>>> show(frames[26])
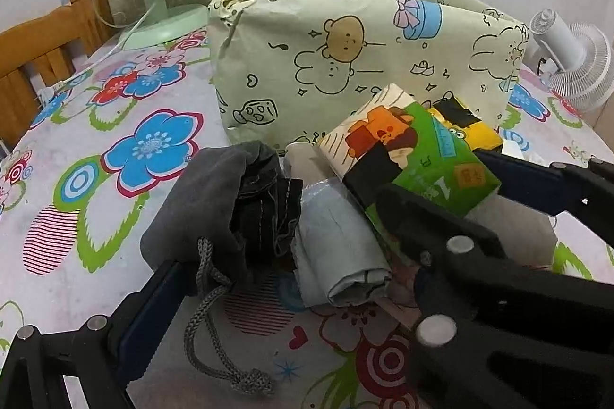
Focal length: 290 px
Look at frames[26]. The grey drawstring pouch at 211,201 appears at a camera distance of 107 millimeters.
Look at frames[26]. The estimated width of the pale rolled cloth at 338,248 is 35 millimeters.
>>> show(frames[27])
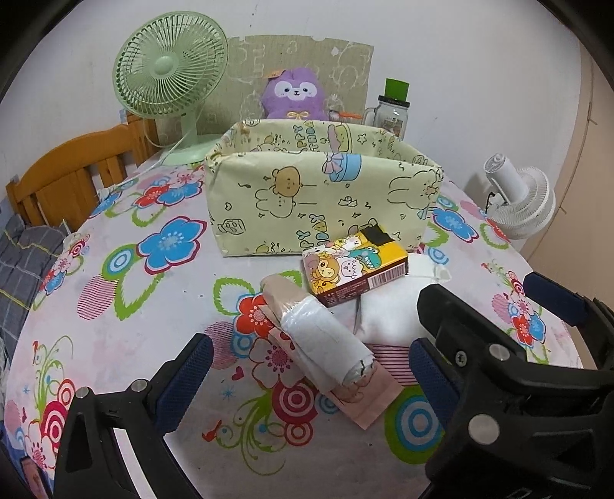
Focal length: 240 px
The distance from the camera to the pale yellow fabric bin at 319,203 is 176 millimeters.
